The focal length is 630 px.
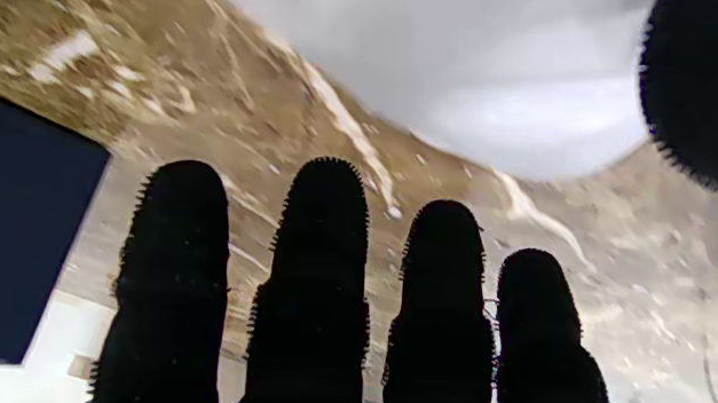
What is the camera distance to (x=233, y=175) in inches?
9.14

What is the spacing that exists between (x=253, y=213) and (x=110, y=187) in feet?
0.195

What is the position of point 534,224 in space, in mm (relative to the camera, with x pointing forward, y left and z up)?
(218, -63, -8)

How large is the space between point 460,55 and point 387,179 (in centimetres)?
7.3

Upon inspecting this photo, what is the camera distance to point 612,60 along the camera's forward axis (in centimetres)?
13.3

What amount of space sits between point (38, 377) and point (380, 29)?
571mm

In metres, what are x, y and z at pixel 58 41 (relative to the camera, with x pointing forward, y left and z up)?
(0.173, 0.078, 0.042)

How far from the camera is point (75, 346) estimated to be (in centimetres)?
62.1

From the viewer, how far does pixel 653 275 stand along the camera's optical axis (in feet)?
0.778

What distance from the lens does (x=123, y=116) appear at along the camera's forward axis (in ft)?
0.676

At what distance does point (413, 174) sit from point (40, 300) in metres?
0.121

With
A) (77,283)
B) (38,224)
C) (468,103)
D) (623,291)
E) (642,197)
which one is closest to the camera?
(468,103)

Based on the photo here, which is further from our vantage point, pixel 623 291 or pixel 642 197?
pixel 623 291

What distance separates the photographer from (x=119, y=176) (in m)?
0.257

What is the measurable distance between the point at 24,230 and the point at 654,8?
0.623ft

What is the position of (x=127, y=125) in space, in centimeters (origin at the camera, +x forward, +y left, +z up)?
(21.1, 7.4, 2.5)

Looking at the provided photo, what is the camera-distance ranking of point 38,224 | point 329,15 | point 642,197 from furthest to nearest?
point 38,224, point 642,197, point 329,15

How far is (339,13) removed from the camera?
13.7 cm

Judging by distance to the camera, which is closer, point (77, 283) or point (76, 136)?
point (76, 136)

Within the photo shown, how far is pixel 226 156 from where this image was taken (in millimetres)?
218

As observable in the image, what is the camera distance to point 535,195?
19.7cm

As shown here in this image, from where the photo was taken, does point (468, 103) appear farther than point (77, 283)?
No

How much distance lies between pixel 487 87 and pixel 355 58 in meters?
0.033
